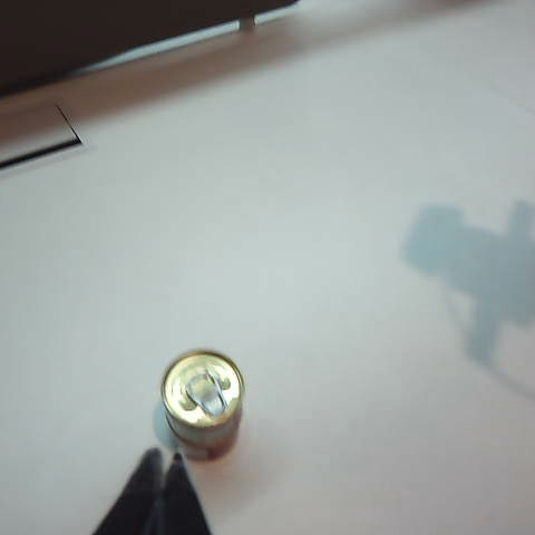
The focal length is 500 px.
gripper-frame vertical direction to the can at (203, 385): down
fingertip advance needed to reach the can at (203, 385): 0.19 m
